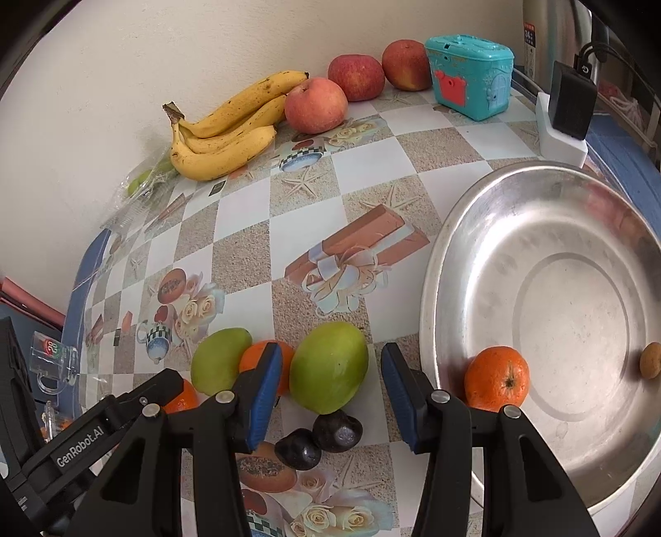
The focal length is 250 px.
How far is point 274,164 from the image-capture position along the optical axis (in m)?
0.25

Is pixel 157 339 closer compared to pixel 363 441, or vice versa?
pixel 363 441

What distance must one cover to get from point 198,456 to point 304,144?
29.0 centimetres

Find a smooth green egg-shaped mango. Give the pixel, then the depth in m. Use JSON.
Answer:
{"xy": [329, 368], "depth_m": 0.117}

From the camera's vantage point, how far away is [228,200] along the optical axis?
0.829 feet

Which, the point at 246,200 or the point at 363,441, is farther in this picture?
the point at 246,200

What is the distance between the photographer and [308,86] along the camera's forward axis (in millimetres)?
215

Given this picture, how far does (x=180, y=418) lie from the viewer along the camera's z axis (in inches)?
2.69

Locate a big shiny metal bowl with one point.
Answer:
(578, 231)

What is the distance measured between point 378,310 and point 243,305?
0.342ft

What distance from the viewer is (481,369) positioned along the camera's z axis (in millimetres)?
100

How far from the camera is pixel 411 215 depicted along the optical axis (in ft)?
0.57

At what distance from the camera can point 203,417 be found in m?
0.07

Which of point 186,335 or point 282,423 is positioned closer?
point 282,423

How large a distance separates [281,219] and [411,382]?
0.17 meters

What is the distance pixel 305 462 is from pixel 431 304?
110 mm

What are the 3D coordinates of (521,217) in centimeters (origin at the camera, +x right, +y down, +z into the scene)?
(13.7, -4.8, 13.7)

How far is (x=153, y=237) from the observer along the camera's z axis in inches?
11.45

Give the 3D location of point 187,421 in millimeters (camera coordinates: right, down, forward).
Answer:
(-49, 47, 68)
